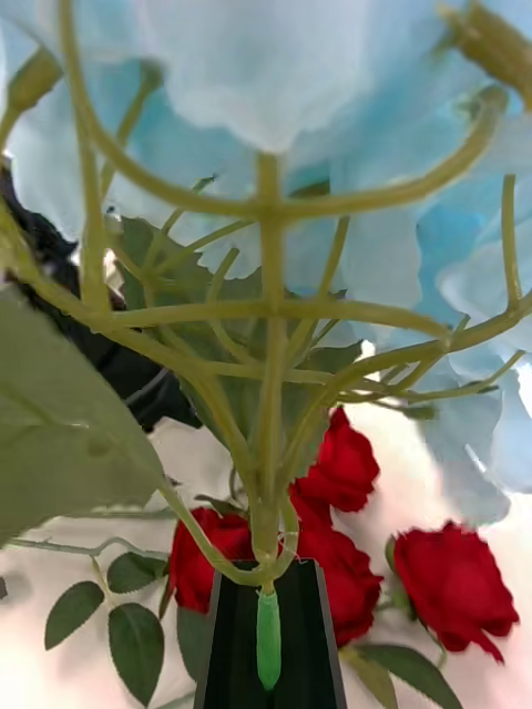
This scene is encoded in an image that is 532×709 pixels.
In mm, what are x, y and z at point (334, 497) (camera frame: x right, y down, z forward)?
(58, 111, 340)

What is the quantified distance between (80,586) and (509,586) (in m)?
0.33

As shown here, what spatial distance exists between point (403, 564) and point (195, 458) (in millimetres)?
217

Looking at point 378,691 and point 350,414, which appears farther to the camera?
point 350,414

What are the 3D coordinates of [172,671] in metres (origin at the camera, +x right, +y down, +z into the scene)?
(-0.068, 0.245, 0.334)

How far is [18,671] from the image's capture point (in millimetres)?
359

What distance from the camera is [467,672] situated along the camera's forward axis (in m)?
0.29

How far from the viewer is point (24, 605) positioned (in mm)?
388

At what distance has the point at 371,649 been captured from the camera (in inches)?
10.73

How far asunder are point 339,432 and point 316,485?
0.04 meters

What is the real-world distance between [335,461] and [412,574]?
0.09 meters

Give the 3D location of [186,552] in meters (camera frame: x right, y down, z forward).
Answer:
(-0.055, 0.146, 0.323)

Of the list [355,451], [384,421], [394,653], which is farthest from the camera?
[384,421]

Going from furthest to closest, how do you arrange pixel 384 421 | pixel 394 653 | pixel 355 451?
pixel 384 421
pixel 355 451
pixel 394 653

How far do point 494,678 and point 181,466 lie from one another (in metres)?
0.30

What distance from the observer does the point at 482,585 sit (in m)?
0.28

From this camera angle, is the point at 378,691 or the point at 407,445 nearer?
the point at 378,691

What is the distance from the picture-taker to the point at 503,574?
321 mm

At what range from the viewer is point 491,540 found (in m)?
0.34

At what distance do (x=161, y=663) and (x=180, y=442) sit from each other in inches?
7.39

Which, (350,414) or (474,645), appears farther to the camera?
(350,414)

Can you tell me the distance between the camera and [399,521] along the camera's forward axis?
359 millimetres

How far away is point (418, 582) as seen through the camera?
0.935 ft
